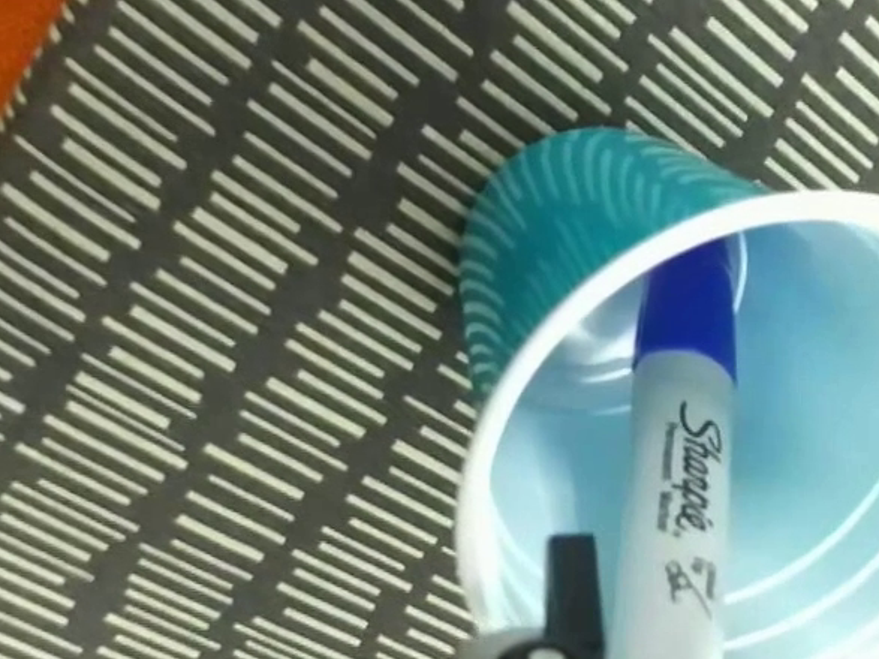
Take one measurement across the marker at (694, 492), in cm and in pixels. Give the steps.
Actual span ~ 1.8 cm
Endpoints: (628, 489), (730, 495)
Span in the image = sqrt((730 - 628)**2 + (495 - 489)**2) = 102 px
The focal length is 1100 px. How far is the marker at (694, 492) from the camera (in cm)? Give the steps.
Depth = focal length * actual span / span in the image = 1100 * 1.8 / 102 = 19.4 cm
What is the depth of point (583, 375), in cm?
25.6
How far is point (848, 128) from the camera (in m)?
0.267
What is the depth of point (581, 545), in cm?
15.8
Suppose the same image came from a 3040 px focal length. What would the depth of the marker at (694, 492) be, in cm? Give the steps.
Depth = focal length * actual span / span in the image = 3040 * 1.8 / 102 = 53.6 cm
